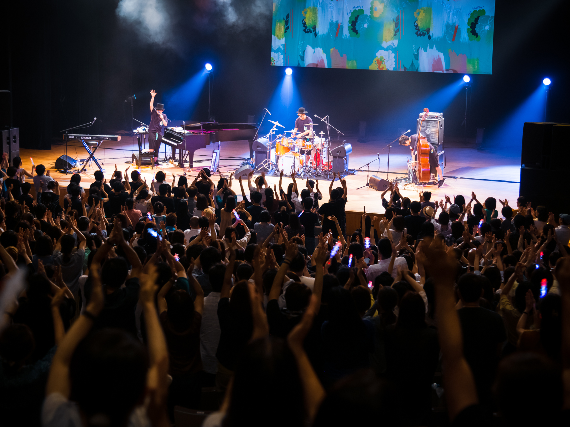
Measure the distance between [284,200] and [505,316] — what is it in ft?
12.4

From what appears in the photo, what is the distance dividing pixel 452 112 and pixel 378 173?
728cm

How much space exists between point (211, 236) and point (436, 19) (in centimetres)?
1103

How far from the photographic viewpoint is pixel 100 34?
17270 millimetres

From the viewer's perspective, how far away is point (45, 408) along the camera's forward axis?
165 centimetres

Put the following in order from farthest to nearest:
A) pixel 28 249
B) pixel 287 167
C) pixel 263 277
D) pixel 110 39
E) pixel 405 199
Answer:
pixel 110 39
pixel 287 167
pixel 405 199
pixel 28 249
pixel 263 277

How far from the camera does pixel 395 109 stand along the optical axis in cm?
1875

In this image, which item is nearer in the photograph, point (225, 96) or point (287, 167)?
point (287, 167)

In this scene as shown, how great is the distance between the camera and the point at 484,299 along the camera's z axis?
3538 mm

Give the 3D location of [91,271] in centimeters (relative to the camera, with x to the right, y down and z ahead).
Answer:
(-76, 23, 229)

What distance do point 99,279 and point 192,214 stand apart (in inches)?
188

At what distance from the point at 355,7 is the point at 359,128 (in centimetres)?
478

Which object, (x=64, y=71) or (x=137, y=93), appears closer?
(x=64, y=71)

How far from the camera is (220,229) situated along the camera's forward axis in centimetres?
630

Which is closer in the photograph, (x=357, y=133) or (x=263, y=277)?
(x=263, y=277)

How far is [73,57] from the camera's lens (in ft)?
52.8

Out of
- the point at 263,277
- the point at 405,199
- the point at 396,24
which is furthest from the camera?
the point at 396,24

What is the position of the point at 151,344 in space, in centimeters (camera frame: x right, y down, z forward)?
(-40, 40, 176)

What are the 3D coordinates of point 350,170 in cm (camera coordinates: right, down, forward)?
(139, -93, 1249)

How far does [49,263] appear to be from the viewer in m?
4.17

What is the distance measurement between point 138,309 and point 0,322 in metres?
2.22

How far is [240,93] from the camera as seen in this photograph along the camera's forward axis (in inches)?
760

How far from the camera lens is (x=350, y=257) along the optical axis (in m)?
4.86
